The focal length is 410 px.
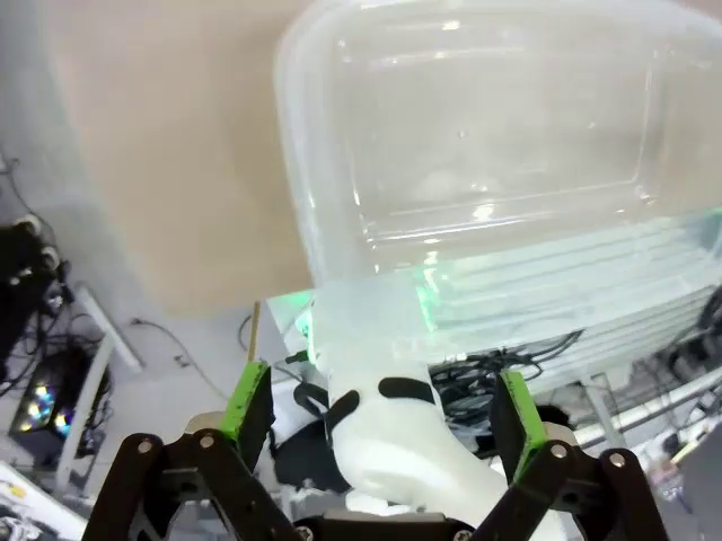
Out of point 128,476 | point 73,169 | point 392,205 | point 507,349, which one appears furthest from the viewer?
point 73,169

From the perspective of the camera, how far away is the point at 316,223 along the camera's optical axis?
0.302m

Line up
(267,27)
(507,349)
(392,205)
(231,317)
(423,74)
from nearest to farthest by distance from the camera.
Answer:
1. (267,27)
2. (423,74)
3. (392,205)
4. (507,349)
5. (231,317)

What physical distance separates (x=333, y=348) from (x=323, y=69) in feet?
0.941

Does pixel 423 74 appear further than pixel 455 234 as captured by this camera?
No

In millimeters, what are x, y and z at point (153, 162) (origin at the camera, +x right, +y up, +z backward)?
(-147, 80, -257)

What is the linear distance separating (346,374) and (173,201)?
0.742 feet

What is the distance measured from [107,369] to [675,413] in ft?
6.357

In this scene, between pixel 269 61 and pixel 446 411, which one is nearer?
pixel 269 61

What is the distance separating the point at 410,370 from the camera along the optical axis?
0.381m

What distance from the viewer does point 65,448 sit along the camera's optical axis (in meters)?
1.019

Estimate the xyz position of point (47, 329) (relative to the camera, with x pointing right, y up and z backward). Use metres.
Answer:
(-1.260, -0.214, -1.296)

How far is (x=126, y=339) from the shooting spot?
59.38 inches

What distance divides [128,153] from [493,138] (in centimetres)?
26.2

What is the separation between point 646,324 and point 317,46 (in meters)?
0.770

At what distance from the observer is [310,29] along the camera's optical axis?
0.220 meters

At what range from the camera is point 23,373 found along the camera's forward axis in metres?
1.448

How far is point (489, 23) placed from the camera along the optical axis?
224mm

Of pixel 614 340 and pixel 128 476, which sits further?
pixel 614 340

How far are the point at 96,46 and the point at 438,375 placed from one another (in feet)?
1.962

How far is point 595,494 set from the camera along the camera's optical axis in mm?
84

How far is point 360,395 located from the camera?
1.188 ft

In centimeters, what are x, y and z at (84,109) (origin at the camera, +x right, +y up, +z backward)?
(-19.5, 11.7, -22.4)
